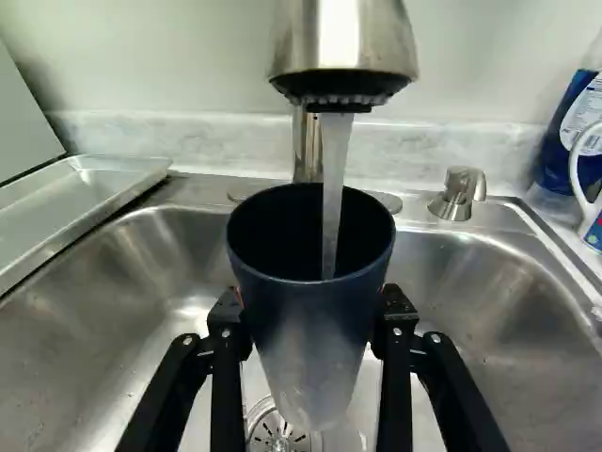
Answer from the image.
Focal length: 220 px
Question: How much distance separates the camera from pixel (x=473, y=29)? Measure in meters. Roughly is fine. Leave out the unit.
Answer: 0.27

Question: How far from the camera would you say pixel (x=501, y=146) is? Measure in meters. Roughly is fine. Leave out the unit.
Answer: 0.32

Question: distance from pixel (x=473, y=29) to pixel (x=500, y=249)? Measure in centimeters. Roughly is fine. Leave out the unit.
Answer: 28

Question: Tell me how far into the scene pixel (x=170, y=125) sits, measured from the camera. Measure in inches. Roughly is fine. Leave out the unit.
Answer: 15

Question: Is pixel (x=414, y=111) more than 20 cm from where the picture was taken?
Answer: Yes.

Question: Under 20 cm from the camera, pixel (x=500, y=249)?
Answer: No.

